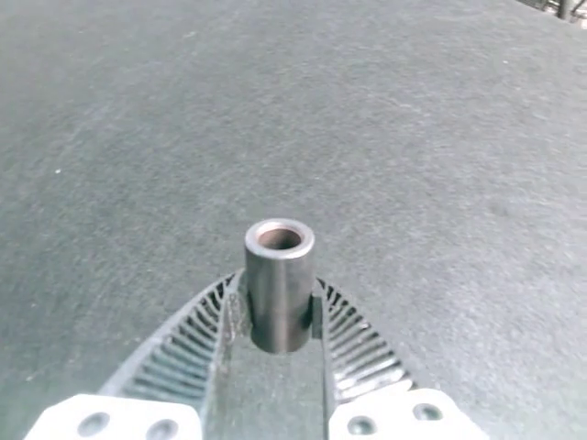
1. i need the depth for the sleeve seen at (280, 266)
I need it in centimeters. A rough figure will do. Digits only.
11
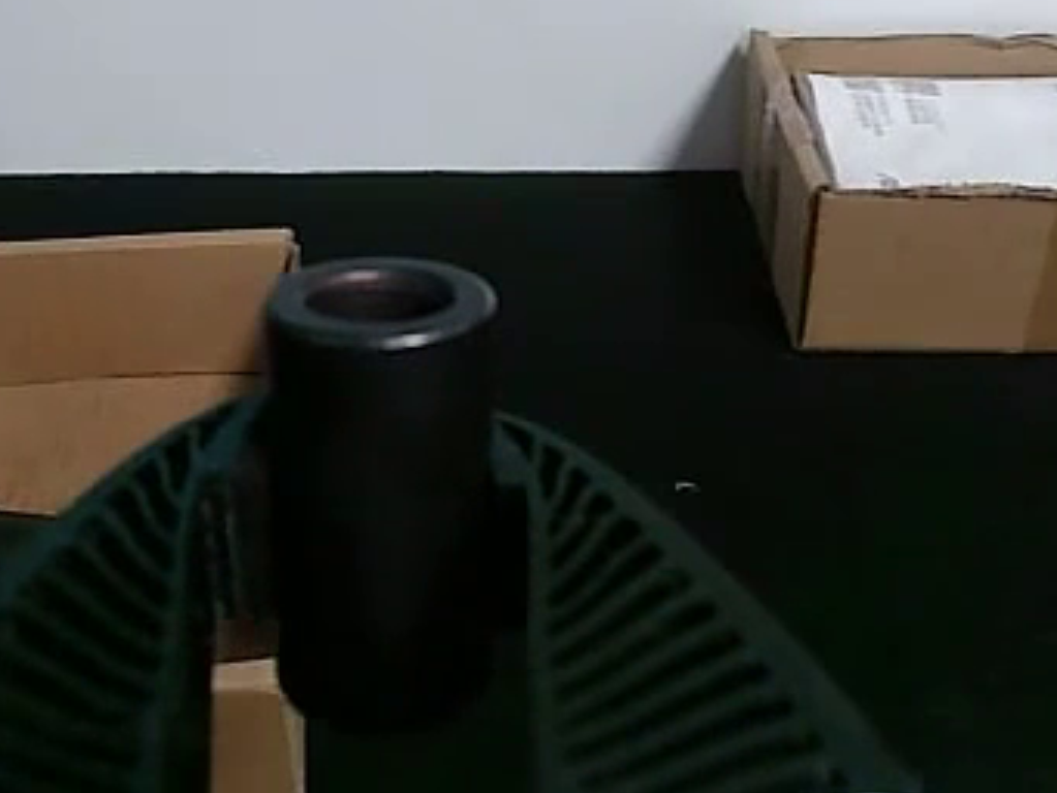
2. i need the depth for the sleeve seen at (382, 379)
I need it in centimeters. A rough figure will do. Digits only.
11
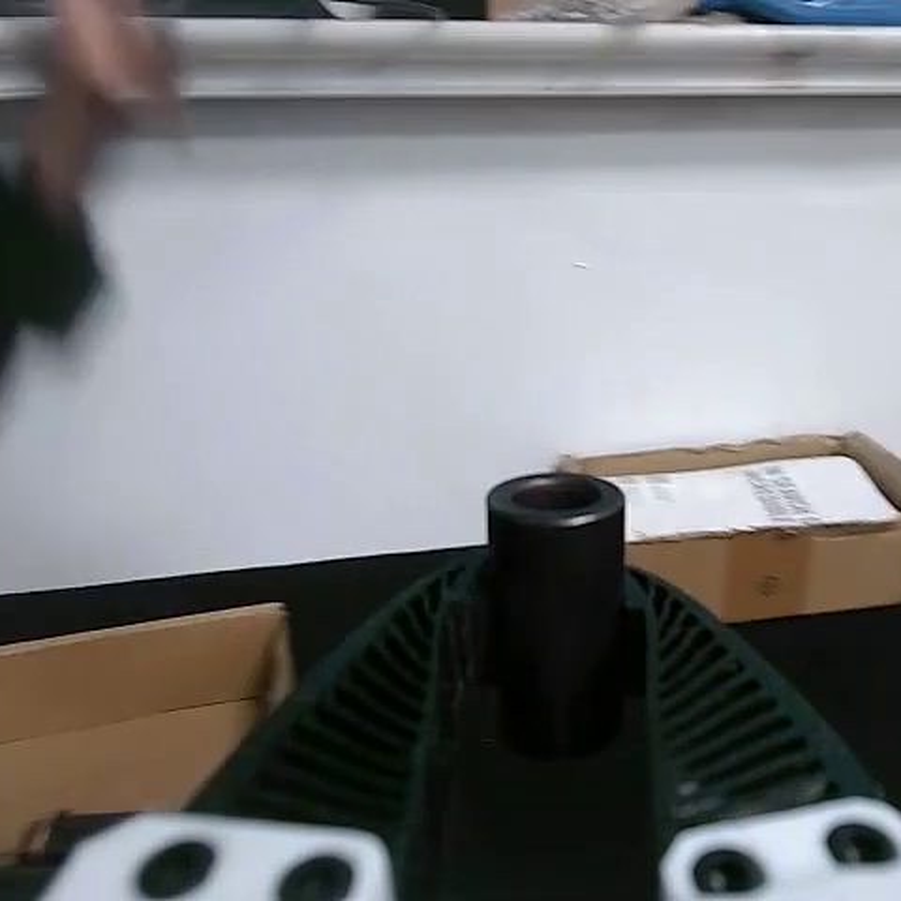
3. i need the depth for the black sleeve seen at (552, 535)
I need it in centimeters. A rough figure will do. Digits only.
11
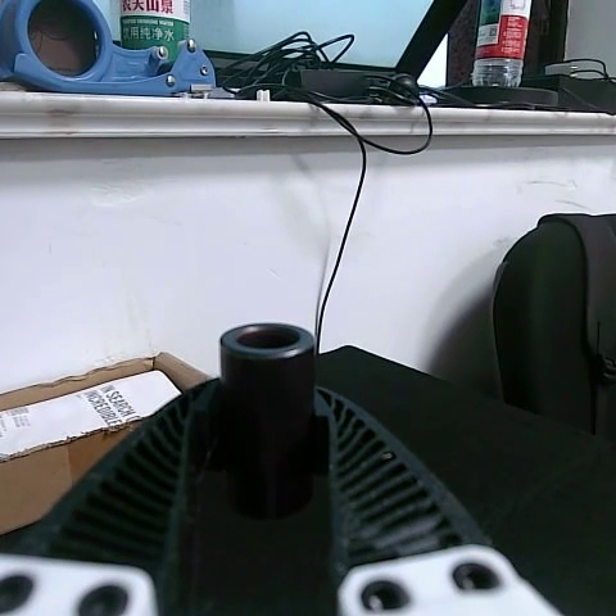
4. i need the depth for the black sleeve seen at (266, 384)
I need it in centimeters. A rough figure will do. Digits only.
12
